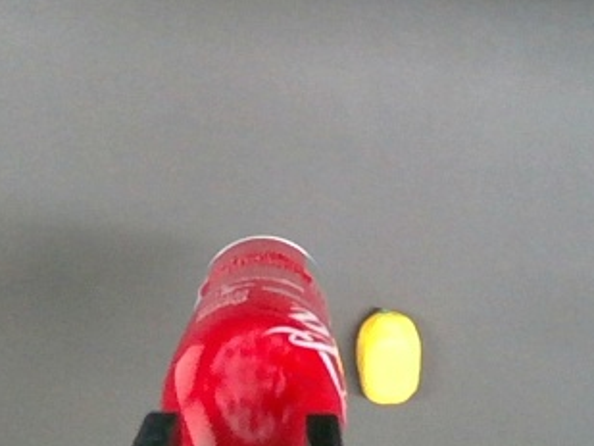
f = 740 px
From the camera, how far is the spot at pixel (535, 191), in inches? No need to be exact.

It's roughly 24 inches from the lens.

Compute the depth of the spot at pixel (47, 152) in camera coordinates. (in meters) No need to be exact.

Looks like 0.60 meters.

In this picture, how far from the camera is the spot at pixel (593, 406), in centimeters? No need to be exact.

66 centimeters, roughly.

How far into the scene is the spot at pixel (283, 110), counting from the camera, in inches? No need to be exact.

Around 23 inches.

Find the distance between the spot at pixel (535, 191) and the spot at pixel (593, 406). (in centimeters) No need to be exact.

roughly 20 centimeters

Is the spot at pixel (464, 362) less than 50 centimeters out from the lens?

No.

